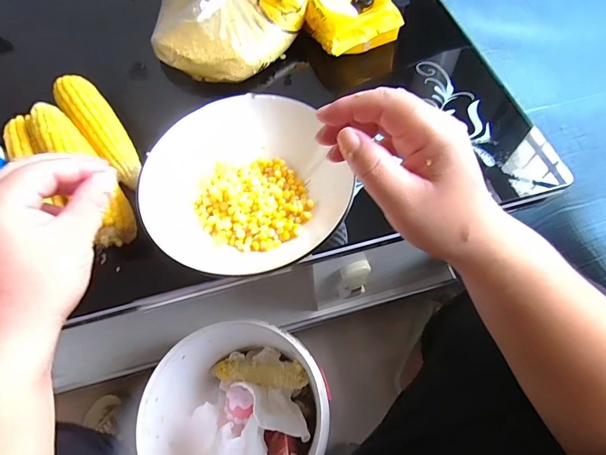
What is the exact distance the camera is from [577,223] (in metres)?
0.45

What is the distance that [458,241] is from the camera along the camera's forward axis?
0.20m

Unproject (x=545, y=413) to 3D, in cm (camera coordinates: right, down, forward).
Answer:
(18.4, 14.1, 27.3)

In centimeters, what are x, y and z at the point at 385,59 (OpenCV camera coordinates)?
(11.8, -24.1, 51.4)

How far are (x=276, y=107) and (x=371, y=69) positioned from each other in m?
0.22

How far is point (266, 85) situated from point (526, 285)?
421 mm

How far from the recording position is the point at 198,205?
357 mm

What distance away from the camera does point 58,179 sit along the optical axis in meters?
0.22

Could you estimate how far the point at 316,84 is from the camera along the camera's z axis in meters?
0.53

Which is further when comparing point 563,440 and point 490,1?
point 490,1

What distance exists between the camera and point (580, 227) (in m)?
0.45

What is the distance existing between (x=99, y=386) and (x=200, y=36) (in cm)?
67.0

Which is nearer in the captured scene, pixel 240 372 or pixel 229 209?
pixel 229 209

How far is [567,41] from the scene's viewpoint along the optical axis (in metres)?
0.56

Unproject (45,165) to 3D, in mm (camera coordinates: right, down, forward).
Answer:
(-154, -37, 215)

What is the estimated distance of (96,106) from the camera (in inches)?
16.55

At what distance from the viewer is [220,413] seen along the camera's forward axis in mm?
660

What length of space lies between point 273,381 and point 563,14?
78.8 centimetres

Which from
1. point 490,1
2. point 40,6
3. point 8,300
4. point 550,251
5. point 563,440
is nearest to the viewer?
point 8,300

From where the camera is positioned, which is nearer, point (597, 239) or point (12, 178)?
point (12, 178)

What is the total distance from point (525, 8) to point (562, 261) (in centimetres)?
59.2

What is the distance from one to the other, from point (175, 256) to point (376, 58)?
0.40 metres

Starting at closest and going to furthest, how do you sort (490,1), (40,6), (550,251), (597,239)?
1. (550,251)
2. (597,239)
3. (490,1)
4. (40,6)
